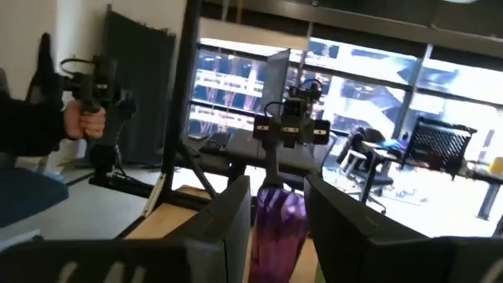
end-effector offset to the purple tumbler = 0.027 metres to the right, 0.197 metres down, 0.220 metres forward
